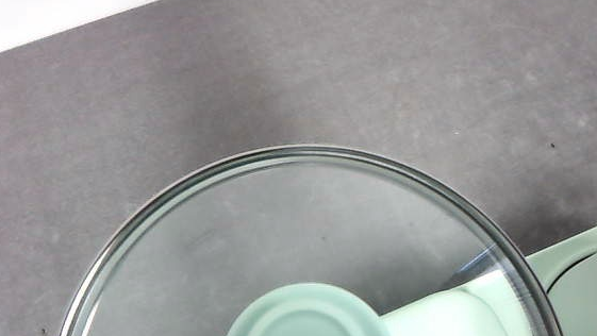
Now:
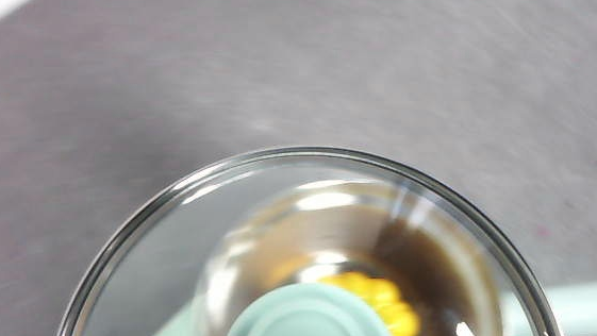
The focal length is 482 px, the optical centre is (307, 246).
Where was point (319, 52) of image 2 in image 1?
out of view
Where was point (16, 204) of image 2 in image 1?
[340, 114]
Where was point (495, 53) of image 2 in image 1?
out of view
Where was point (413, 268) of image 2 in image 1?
out of view
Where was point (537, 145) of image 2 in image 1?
out of view
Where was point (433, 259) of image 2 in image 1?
out of view
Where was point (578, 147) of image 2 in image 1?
out of view
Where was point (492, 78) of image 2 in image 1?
out of view
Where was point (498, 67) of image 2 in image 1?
out of view
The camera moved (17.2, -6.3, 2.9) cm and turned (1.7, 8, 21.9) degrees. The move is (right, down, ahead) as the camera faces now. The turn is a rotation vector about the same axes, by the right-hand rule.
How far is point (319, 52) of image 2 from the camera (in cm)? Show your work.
Same point in image 1: out of view, so can't triangulate
Estimated depth ≈ 47.4 cm
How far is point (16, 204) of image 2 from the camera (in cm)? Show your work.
Same point in image 1: (340, 114)
Lens distortion: small
Corrected for the turn = (340, 114) rotated by (-1.7, -8, -21.9) degrees = (225, 138)
Shift in x = 225 - 16 = 209 px
Pixels from centre = 225 - 307 = -82 px
Depth = (focal length × move right - pixels from centre × move ahead) / shift = (482 × 17.2 - (-82) × 2.9) / 209 = (8290.4 - (-237.8)) / 209 = 8528.2 / 209 = 40.8 cm
